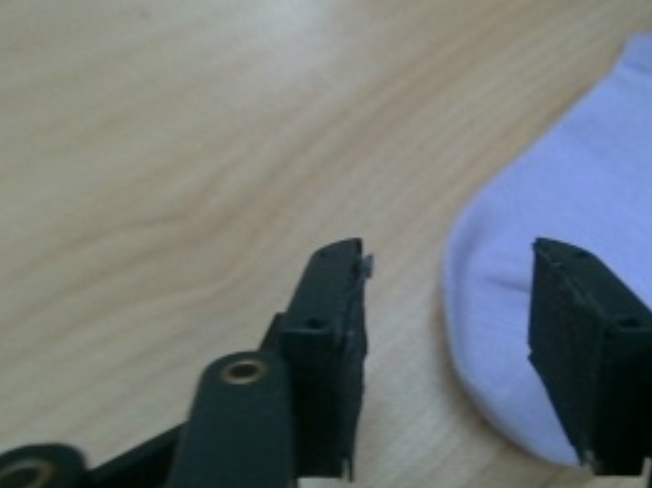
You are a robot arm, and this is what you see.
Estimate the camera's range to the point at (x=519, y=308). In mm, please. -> 139
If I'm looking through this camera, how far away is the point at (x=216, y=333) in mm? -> 149
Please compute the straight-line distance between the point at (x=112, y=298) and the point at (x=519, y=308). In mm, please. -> 112
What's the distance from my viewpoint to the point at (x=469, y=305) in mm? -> 144
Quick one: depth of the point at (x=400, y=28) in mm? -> 210
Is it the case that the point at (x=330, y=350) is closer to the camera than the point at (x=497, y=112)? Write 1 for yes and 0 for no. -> 1
